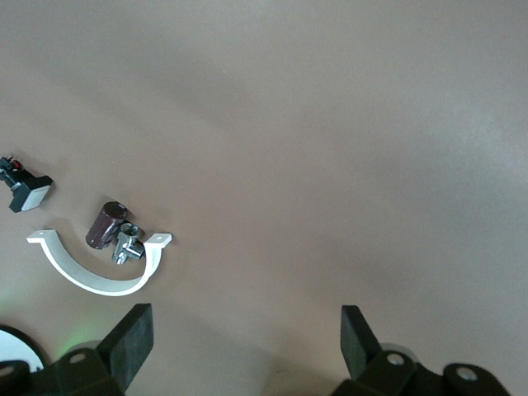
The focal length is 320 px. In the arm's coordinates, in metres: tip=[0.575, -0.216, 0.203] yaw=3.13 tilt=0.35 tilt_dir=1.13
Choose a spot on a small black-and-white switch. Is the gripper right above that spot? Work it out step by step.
Small black-and-white switch: at (25, 186)
Where the gripper would land: (284, 183)
Error right in the picture ≈ -0.308 m
Error up in the picture ≈ -0.004 m
Picture right, in the arm's axes = (cos(yaw), sin(yaw)) = (cos(3.13), sin(3.13)) = (-1.000, 0.012)
Picture up, in the arm's axes = (-sin(yaw), cos(yaw)) = (-0.012, -1.000)
Move = error right · picture right + error up · picture up = -0.308 · (-1.000, 0.012) + (-0.004) · (-0.012, -1.000) = (0.308, 0.000) m
New position = tip + move = (0.575, -0.216) + (0.308, 0.000) = (0.883, -0.216) m
Distance to move = √(0.308² + 0.000²) = 0.308 m
Lined up (within 0.02 m)? 0.308 ≥ 0.02, so no
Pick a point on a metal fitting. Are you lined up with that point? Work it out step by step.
Metal fitting: at (125, 245)
Where the gripper would land: (284, 183)
Error right in the picture ≈ -0.199 m
Error up in the picture ≈ -0.084 m
Picture right, in the arm's axes = (cos(yaw), sin(yaw)) = (cos(3.13), sin(3.13)) = (-1.000, 0.012)
Picture up, in the arm's axes = (-sin(yaw), cos(yaw)) = (-0.012, -1.000)
Move = error right · picture right + error up · picture up = -0.199 · (-1.000, 0.012) + (-0.084) · (-0.012, -1.000) = (0.200, 0.082) m
New position = tip + move = (0.575, -0.216) + (0.200, 0.082) = (0.775, -0.134) m
Distance to move = √(0.200² + 0.082²) = 0.216 m
Lined up (within 0.02 m)? 0.216 ≥ 0.02, so no
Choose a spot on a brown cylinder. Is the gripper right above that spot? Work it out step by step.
Brown cylinder: at (106, 223)
Where the gripper would land: (284, 183)
Error right in the picture ≈ -0.212 m
Error up in the picture ≈ -0.050 m
Picture right, in the arm's axes = (cos(yaw), sin(yaw)) = (cos(3.13), sin(3.13)) = (-1.000, 0.012)
Picture up, in the arm's axes = (-sin(yaw), cos(yaw)) = (-0.012, -1.000)
Move = error right · picture right + error up · picture up = -0.212 · (-1.000, 0.012) + (-0.050) · (-0.012, -1.000) = (0.213, 0.047) m
New position = tip + move = (0.575, -0.216) + (0.213, 0.047) = (0.788, -0.169) m
Distance to move = √(0.213² + 0.047²) = 0.218 m
Lined up (within 0.02 m)? 0.218 ≥ 0.02, so no
